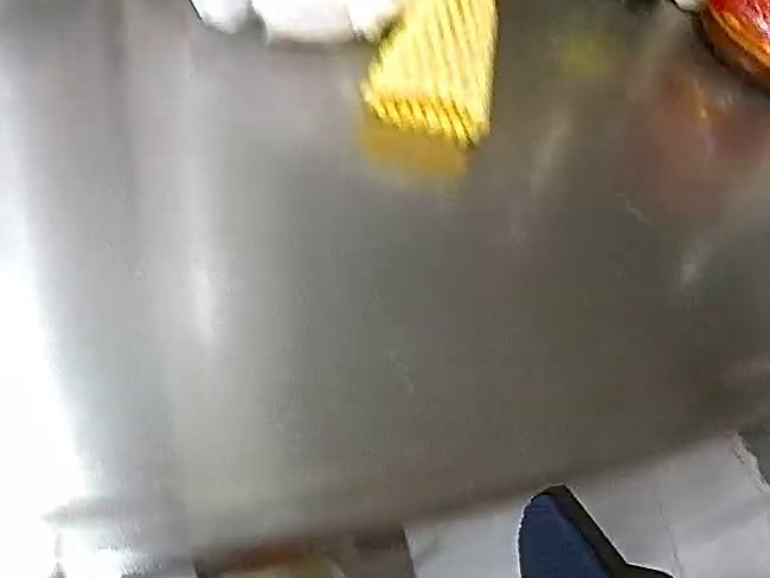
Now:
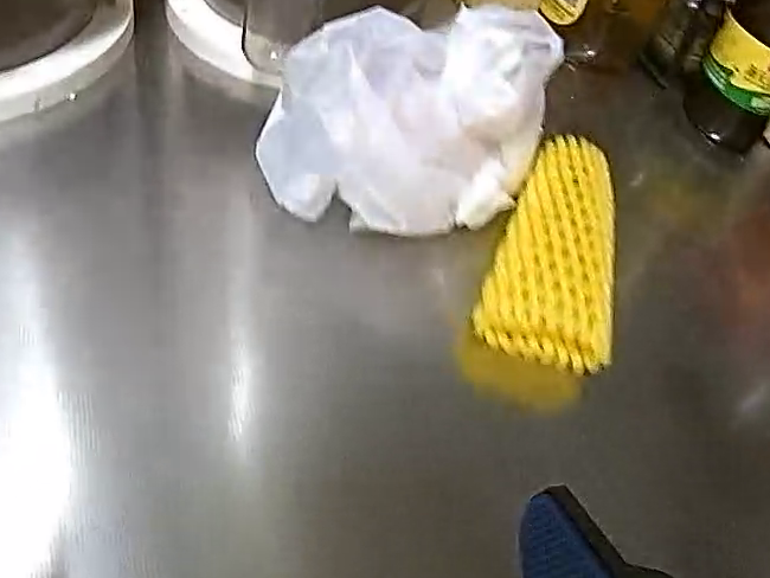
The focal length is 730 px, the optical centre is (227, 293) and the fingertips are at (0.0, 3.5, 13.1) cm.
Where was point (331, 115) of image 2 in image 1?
out of view
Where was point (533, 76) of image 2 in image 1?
out of view
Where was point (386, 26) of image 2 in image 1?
out of view
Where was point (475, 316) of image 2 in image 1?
[368, 97]
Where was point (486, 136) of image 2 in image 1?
out of view
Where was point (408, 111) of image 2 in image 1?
out of view
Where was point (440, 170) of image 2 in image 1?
out of view
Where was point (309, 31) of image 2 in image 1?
out of view
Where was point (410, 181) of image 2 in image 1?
out of view
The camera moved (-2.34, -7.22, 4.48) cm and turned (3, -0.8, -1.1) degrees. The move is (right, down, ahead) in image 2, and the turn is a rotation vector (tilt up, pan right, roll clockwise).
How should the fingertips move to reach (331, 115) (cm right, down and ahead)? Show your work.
Match in image 1: out of view, so can't triangulate
Estimated depth ≈ 23.0 cm
Right of the camera ≈ 3.4 cm
Down from the camera ≈ -5.8 cm
From the fingertips = (right, down, depth) − fingertips = (3.4, -5.8, 23.0) − (0.0, 3.5, 13.1) = (3.4, -9.3, 9.9) cm
Between the fingers? no
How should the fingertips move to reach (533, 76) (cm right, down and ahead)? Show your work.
Match in image 1: out of view, so can't triangulate
Estimated depth ≈ 21.8 cm
Right of the camera ≈ 10.1 cm
Down from the camera ≈ -7.2 cm
From the fingertips = (right, down, depth) − fingertips = (10.1, -7.2, 21.8) − (0.0, 3.5, 13.1) = (10.1, -10.7, 8.7) cm
Between the fingers? no
